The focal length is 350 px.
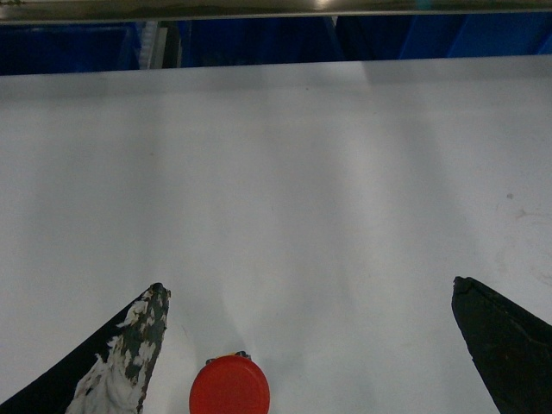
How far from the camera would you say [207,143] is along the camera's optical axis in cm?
30.4

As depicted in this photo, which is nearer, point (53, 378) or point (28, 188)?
point (53, 378)

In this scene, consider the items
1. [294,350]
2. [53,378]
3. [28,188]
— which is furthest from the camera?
[28,188]

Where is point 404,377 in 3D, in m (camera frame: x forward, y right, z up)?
(0.233, 0.081, -0.108)

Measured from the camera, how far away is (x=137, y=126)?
0.308 m

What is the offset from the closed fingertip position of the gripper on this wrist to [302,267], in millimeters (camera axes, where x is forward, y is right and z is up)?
(161, 5, -16)

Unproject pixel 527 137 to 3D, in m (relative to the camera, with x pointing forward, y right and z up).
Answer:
(0.333, 0.234, 0.077)

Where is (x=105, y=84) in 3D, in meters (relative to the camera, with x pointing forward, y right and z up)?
(0.327, -0.168, 0.126)

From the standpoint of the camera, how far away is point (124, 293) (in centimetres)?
24.6

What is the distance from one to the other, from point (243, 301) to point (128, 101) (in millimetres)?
215

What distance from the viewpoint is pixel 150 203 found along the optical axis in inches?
10.86

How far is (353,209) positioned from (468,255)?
0.320 feet

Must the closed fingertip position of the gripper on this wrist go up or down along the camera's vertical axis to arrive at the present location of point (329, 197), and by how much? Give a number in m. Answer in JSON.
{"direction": "up", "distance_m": 0.038}

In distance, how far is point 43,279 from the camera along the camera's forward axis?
0.809 ft

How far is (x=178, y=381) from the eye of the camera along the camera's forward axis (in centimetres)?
22.4

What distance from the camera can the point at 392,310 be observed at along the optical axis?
252 millimetres

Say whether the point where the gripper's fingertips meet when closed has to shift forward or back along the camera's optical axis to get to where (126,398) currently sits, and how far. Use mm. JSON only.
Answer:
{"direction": "back", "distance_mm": 23}

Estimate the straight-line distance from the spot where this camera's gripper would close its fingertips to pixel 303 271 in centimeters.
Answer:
16.2

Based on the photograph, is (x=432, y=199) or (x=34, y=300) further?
(x=432, y=199)

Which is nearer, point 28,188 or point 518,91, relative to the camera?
point 28,188

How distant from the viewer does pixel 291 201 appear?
0.936 feet

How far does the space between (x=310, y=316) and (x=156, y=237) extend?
0.129m

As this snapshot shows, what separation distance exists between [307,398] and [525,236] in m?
0.219

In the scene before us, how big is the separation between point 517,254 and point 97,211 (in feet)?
1.097

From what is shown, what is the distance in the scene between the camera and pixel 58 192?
10.87 inches

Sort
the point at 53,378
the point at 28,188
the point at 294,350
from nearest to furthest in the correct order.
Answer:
the point at 53,378, the point at 294,350, the point at 28,188

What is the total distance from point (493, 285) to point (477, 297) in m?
0.210
